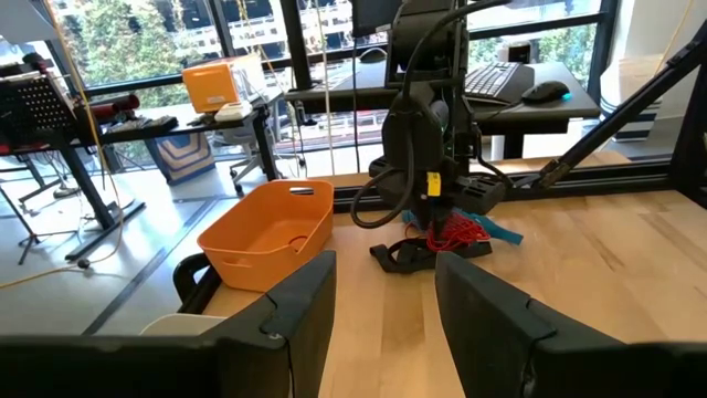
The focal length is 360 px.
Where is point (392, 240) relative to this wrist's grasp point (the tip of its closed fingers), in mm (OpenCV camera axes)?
(45, 39, 439)

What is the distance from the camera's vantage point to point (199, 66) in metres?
1.92

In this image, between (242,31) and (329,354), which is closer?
(329,354)

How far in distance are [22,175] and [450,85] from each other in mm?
4487

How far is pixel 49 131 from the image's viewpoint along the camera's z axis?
1852mm

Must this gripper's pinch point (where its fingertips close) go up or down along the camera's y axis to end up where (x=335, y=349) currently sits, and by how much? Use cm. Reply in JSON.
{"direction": "down", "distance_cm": 14.0}

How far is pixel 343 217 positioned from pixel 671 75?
51.9 cm

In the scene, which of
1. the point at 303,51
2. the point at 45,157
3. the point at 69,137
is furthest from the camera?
the point at 45,157

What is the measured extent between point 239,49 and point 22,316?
2428 mm

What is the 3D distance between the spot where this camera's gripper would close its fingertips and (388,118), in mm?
262

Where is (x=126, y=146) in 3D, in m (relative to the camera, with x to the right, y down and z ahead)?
(-2.239, -0.544, 3.448)

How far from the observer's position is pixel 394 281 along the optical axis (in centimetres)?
46.7

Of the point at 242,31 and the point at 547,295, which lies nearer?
the point at 547,295

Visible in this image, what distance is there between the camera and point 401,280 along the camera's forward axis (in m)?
0.47

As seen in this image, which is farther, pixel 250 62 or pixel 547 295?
pixel 250 62

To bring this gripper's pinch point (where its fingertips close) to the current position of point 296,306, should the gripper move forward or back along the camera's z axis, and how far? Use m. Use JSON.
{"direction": "back", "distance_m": 0.041}

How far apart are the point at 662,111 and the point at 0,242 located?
5154 mm

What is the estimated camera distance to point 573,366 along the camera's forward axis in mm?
49

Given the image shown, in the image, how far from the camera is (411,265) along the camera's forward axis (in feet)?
1.54

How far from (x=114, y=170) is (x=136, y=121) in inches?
77.71

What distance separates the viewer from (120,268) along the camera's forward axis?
2.21 meters

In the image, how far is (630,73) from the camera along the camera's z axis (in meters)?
2.54

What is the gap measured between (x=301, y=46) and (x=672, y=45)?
9.703 ft

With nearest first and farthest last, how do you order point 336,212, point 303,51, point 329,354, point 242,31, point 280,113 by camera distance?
point 329,354 < point 336,212 < point 303,51 < point 280,113 < point 242,31

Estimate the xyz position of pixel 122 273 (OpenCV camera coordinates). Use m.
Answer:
(-1.431, 0.434, 2.161)

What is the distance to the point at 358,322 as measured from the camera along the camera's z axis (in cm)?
41.4

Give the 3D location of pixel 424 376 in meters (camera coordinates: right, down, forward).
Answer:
(0.065, 0.167, 0.341)
